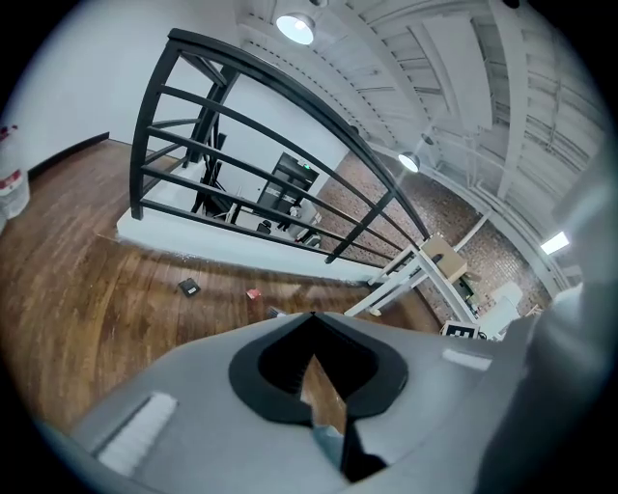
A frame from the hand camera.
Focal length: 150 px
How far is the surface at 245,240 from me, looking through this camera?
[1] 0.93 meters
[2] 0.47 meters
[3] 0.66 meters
[1]
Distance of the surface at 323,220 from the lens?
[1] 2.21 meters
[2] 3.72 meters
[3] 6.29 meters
[3]
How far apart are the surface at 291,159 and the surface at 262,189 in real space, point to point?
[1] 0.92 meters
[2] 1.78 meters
[2]
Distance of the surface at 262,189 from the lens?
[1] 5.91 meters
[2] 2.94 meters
[1]
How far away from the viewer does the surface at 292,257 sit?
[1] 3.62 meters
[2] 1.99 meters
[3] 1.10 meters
[3]
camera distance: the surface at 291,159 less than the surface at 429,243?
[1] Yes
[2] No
[2]
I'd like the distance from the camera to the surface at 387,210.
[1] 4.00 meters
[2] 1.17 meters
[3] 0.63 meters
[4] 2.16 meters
[1]
